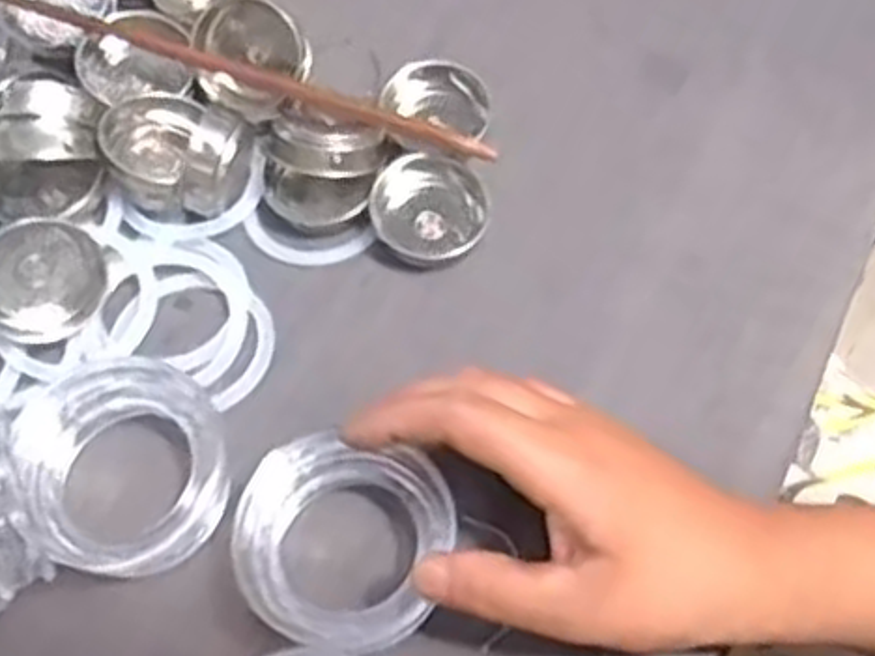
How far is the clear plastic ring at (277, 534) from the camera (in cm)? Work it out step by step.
Opposite edges: (229, 545), (456, 545)
Physical size: about 7.3 cm
Size in the image = 456 - 229 = 227 px
Focal length: about 1200 px
Distance from the camera = focal length * physical size / size in the image = 1200 * 7.3 / 227 = 38.6 cm
